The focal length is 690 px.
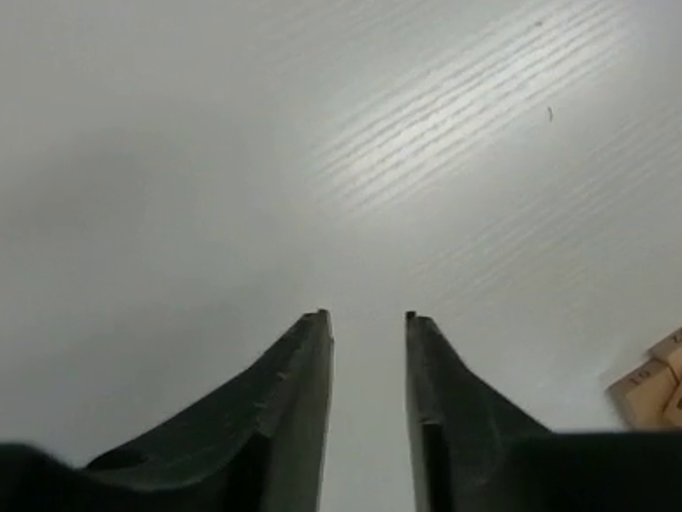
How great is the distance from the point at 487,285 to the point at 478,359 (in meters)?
0.03

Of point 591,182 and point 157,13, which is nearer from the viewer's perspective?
point 157,13

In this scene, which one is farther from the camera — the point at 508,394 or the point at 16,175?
the point at 508,394

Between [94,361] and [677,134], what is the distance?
0.27 m

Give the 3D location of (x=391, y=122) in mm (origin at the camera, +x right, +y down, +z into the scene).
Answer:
(21, -55, 282)

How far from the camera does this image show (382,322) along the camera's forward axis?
11.48 inches

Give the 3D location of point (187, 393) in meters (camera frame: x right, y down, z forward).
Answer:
(-0.062, 0.056, 0.288)

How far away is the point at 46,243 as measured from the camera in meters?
0.28

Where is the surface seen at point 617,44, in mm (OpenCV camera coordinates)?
(120, -91, 287)

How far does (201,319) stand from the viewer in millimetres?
285

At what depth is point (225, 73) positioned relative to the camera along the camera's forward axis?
274mm

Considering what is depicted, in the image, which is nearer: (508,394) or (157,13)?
(157,13)

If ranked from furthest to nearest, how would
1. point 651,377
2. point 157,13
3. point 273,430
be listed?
1. point 651,377
2. point 157,13
3. point 273,430

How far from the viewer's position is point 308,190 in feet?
0.93

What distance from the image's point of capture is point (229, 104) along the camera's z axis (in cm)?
27.6

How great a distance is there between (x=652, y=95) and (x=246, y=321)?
200 mm

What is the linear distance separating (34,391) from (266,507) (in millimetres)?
222

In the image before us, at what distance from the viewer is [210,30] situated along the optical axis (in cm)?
27.2

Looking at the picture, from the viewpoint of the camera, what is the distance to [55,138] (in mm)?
272

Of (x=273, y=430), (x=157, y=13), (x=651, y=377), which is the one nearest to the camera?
(x=273, y=430)

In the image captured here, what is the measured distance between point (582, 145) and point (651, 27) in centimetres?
6.0

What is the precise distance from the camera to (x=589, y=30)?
28.5 centimetres

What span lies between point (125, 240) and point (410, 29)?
142 mm
